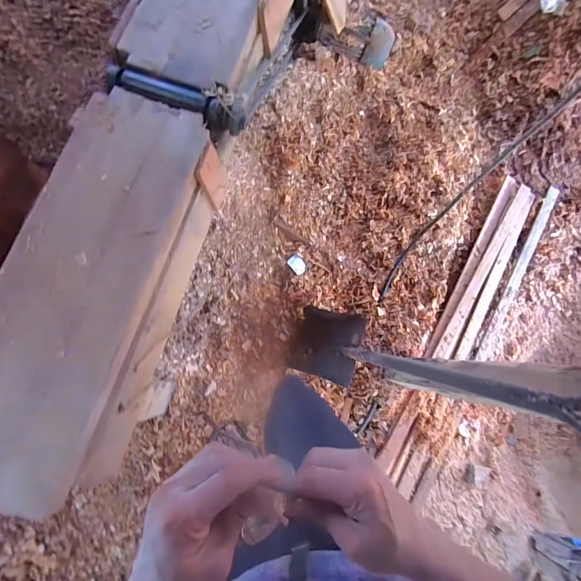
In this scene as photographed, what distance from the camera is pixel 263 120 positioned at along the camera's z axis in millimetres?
1262

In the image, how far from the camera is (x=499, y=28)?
140.0 cm

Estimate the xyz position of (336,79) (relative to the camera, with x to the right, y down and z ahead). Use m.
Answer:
(0.199, -0.919, 1.406)

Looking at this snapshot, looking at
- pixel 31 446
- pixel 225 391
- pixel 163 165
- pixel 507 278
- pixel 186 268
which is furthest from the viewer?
pixel 507 278

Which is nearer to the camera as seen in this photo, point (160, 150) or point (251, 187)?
point (160, 150)

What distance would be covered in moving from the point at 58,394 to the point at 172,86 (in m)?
0.74

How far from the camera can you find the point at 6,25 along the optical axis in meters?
1.27

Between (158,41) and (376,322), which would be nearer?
(158,41)

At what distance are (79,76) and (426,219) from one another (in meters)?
1.49

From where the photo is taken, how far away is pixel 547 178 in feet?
4.53

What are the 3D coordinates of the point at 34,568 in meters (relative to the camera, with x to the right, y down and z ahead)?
(-0.840, 0.909, 1.059)

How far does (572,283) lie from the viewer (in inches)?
53.04

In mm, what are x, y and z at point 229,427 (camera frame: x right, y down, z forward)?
(-217, 484, 1141)

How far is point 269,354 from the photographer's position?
47.07 inches

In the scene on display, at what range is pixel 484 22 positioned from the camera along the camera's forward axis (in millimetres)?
1413

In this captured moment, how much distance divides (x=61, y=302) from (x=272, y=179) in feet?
2.85

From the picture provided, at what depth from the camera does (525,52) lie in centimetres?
139.0

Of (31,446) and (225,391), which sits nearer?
(31,446)

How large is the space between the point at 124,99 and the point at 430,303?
117.2 centimetres

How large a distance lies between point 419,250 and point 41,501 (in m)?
1.30

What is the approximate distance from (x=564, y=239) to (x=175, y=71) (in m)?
1.55

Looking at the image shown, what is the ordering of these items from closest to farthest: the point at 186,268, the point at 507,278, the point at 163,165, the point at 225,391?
the point at 163,165, the point at 186,268, the point at 225,391, the point at 507,278

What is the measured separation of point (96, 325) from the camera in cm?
66.0
